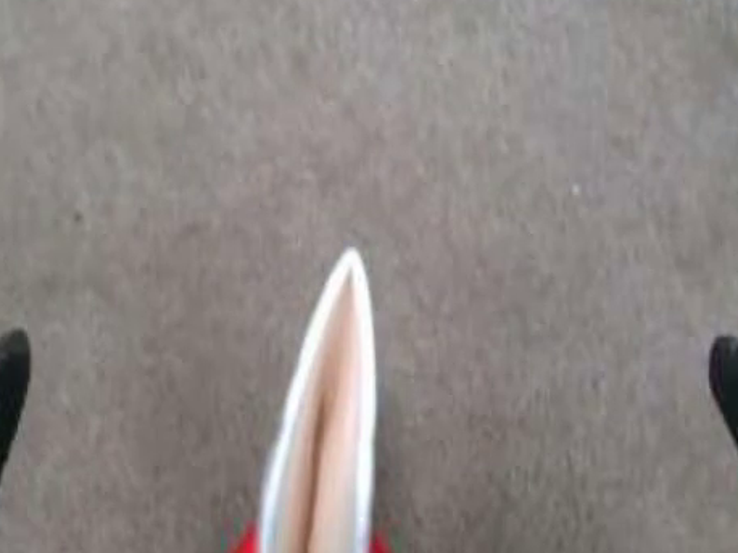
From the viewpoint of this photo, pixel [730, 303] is 314 millimeters away.
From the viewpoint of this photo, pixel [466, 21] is 339 millimeters away.
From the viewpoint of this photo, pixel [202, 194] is 278 millimeters away.
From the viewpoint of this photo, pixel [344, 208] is 291 millimeters away.
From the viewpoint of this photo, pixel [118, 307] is 256 millimeters away.
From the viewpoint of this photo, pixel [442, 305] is 289 millimeters away.
